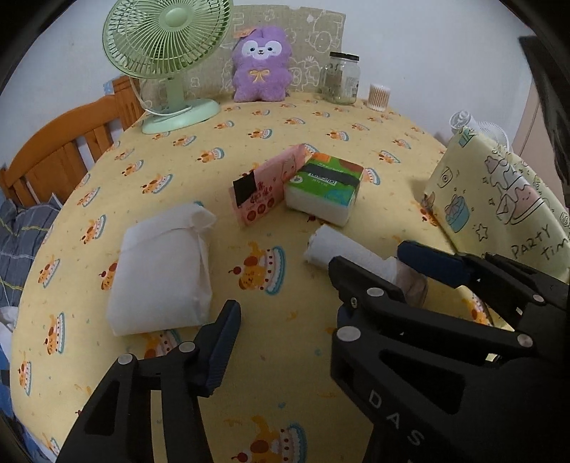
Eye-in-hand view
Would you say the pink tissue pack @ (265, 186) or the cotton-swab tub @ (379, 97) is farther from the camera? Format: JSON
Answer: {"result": "cotton-swab tub"}
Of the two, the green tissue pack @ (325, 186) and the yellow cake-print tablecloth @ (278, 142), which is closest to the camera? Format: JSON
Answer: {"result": "green tissue pack"}
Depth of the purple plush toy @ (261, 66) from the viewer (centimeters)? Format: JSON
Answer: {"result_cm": 35}
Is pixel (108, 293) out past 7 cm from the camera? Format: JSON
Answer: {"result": true}
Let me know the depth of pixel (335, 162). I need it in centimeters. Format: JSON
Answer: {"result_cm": 19}
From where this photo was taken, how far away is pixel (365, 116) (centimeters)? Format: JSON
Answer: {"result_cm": 39}
